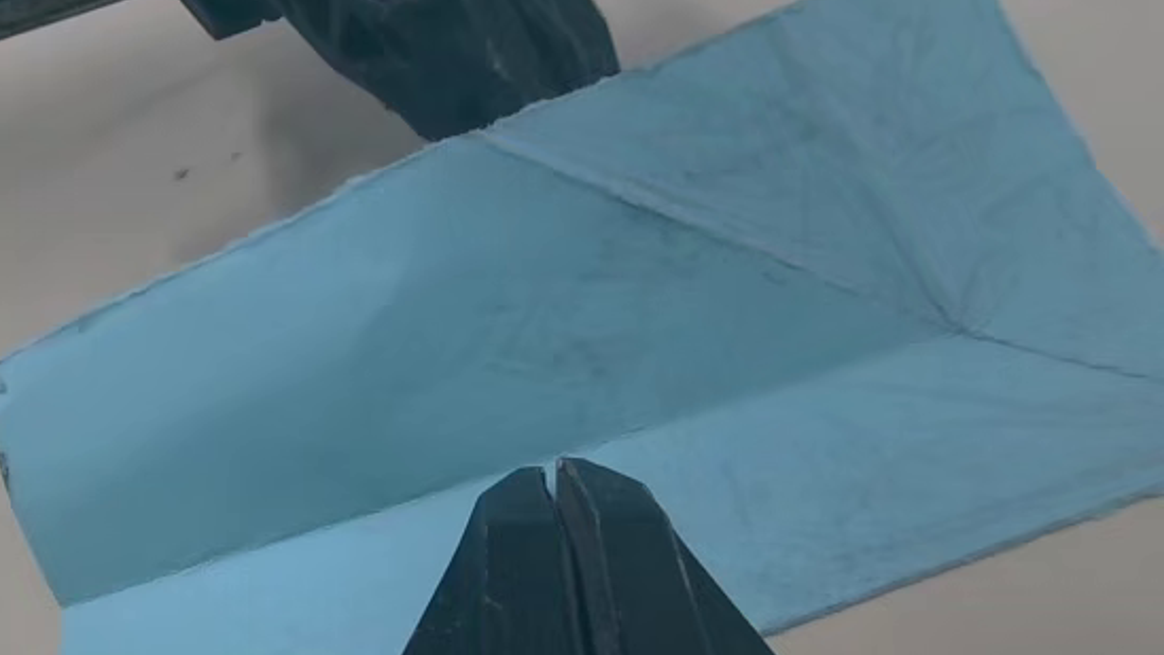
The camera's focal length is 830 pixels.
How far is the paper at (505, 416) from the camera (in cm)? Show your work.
Physical size ≈ 16.2 cm
Edges: (49, 583), (1113, 195)
Size in the image = √((1113 - 49)² + (583 - 195)²) = 1133 px
Depth = focal length × physical size / size in the image = 830 × 16.2 / 1133 = 11.9 cm
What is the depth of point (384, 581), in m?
0.113
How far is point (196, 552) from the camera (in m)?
0.123
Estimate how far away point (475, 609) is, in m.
0.070
